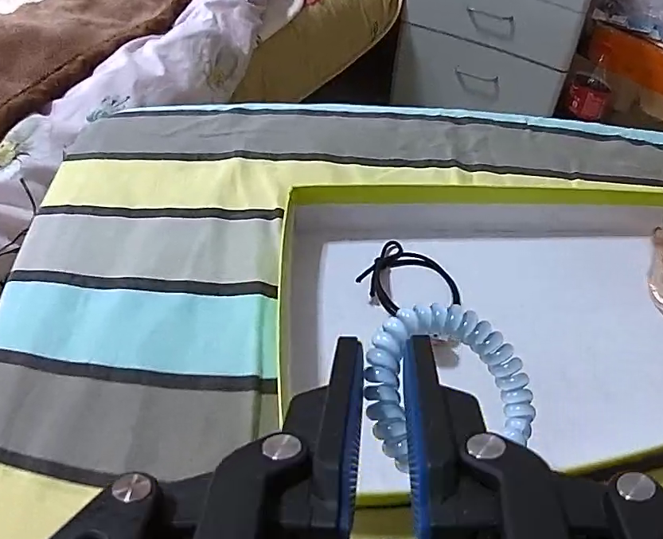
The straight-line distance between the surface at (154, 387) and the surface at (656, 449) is 21.9 centimetres.
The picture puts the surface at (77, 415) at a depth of 19.5 centimetres.
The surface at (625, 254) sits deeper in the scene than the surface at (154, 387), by 5.6 centimetres.
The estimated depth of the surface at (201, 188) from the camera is 28.7 centimetres.
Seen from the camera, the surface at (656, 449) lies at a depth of 16.2 centimetres.
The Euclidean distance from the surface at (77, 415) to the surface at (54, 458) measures 2.4 centimetres.
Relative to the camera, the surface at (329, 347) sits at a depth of 22.2 centimetres.
